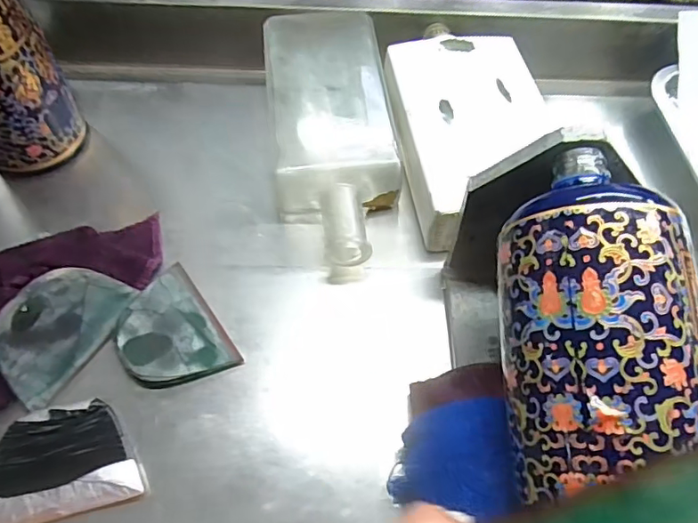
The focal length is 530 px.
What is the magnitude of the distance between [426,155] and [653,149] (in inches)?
8.19

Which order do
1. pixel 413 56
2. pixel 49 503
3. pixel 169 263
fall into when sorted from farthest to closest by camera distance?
pixel 413 56 → pixel 169 263 → pixel 49 503

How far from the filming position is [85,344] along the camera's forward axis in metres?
0.336

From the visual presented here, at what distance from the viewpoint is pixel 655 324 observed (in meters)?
0.199

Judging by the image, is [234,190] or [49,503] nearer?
[49,503]

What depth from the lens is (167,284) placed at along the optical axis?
1.168 feet

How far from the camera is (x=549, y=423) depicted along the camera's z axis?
0.673 feet

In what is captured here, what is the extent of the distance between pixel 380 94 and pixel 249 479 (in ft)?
0.898

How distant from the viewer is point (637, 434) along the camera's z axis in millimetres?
189

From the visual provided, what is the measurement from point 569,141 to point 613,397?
0.417ft

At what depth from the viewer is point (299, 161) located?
0.358m

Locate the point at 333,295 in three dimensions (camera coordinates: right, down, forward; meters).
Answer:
(-0.011, 0.023, 0.366)

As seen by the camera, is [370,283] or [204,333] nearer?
[204,333]

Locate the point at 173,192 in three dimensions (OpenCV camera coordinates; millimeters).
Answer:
(-129, -51, 397)

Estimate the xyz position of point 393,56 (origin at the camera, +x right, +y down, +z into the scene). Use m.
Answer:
(0.035, -0.162, 0.417)

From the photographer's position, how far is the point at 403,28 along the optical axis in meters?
0.462

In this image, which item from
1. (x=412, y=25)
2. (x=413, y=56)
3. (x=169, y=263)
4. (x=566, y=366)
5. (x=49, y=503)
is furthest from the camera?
(x=412, y=25)

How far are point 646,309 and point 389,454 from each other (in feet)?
0.546

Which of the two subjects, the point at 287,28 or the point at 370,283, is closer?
the point at 370,283

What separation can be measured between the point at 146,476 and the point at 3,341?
0.376 feet

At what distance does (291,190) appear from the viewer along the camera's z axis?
1.169ft

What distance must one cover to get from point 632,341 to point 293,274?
0.227m

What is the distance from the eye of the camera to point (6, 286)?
341mm
